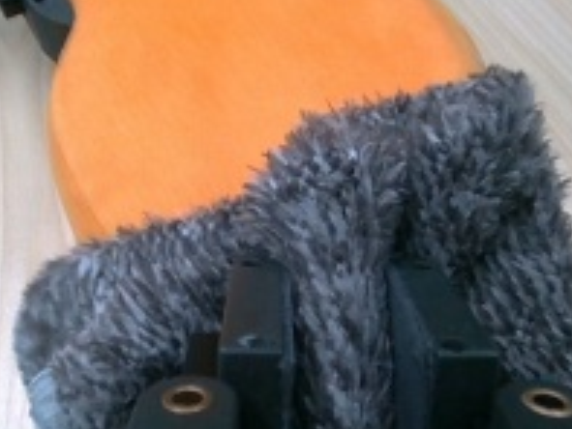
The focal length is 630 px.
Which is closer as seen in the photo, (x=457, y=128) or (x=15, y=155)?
(x=457, y=128)

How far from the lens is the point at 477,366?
0.222 feet

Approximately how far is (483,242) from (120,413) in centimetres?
5.5

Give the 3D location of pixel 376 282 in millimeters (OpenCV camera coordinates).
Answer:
(12, 9, 85)

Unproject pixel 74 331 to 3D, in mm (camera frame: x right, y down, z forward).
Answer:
(-29, 16, 85)

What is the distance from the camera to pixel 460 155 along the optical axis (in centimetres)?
8.7

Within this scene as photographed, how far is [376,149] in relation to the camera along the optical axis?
3.49 inches

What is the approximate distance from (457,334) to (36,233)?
7.54 inches

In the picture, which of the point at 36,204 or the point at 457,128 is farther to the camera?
the point at 36,204

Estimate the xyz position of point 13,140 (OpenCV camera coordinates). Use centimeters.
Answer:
(-11.4, -3.1, 26.2)

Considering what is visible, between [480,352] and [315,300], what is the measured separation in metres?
0.023

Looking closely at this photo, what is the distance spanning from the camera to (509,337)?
0.091m

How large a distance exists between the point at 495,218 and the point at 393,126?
0.019 m

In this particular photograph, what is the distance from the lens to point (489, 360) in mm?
68

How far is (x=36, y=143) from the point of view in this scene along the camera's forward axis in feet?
0.853

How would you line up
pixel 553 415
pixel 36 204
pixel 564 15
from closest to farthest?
pixel 553 415 → pixel 36 204 → pixel 564 15

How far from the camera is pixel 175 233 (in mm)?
93

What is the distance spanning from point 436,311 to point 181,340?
1.33 inches

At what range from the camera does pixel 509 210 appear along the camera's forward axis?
90 mm

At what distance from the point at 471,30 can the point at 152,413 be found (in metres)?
0.278

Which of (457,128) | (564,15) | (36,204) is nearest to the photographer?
(457,128)

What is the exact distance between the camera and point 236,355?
0.068 meters

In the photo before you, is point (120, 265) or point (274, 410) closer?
point (274, 410)
